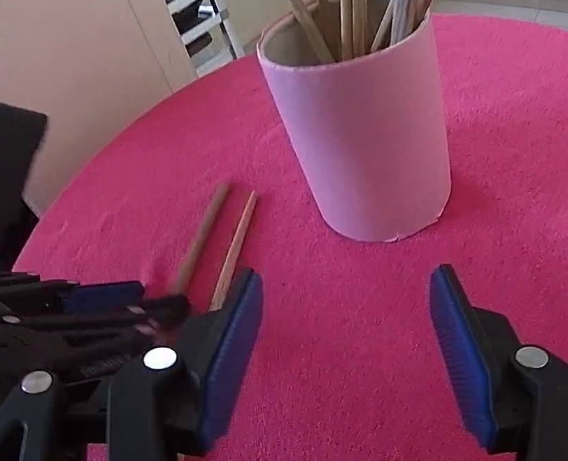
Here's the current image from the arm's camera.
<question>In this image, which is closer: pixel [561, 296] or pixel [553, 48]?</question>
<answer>Pixel [561, 296].</answer>
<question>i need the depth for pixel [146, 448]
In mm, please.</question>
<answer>63 mm.</answer>
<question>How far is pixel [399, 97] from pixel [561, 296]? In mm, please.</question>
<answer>118 mm.</answer>
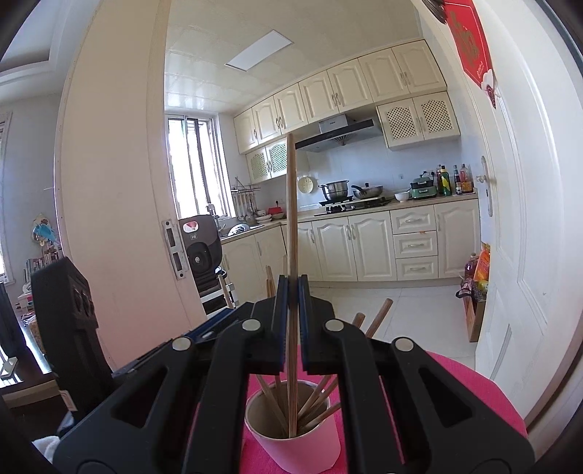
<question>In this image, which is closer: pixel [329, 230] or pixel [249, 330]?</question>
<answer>Pixel [249, 330].</answer>
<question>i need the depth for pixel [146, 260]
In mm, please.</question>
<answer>401 mm.</answer>
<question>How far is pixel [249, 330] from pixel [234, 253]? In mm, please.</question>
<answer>1945 mm.</answer>
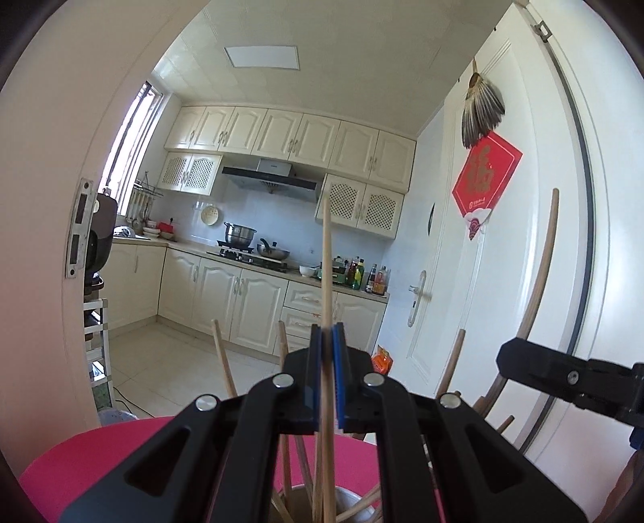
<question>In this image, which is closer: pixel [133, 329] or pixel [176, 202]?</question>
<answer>Pixel [133, 329].</answer>
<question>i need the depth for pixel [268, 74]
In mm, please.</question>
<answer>1514 mm.</answer>
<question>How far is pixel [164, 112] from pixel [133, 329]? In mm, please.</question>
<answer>2167 mm.</answer>
